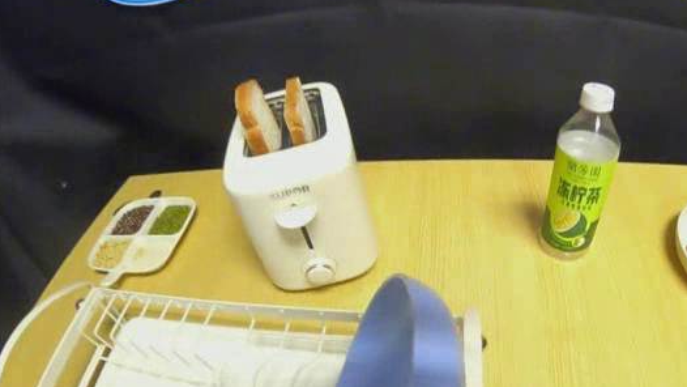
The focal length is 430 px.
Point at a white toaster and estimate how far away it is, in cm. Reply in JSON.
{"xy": [298, 191], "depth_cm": 35.3}
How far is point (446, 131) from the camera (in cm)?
64.7
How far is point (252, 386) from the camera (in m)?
0.361
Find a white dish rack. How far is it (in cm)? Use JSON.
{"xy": [170, 365], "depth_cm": 38.2}
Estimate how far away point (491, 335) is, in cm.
38.9
